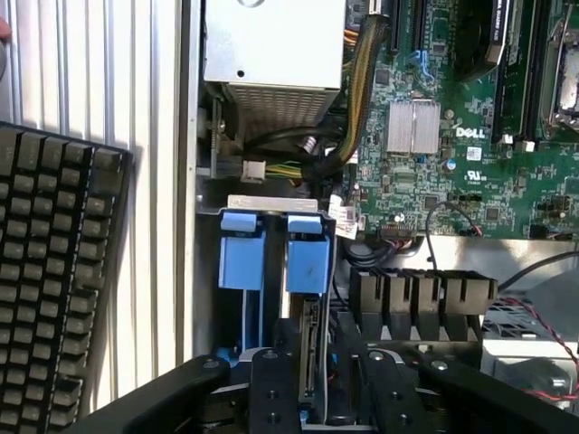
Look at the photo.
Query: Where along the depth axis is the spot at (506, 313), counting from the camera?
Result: Roughly 30.5 centimeters
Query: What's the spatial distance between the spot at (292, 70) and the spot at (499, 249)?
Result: Roughly 28.5 centimeters
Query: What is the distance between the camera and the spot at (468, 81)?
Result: Roughly 28.1 centimeters
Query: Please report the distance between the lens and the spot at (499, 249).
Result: Roughly 34.0 centimeters
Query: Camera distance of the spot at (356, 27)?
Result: Roughly 29.7 centimeters
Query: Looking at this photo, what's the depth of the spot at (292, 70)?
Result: Roughly 16.1 centimeters
